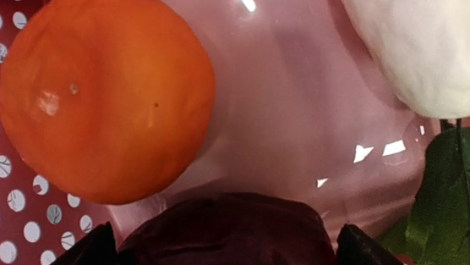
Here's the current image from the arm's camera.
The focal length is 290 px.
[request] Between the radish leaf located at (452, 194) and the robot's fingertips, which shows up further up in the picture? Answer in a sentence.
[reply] In the picture, the radish leaf located at (452, 194) appears further up.
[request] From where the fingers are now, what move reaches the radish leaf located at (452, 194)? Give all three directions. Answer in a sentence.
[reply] In the end effector's own frame, reaching the radish leaf located at (452, 194) takes a move of 0.080m to the right, 0.023m up and 0.008m back.
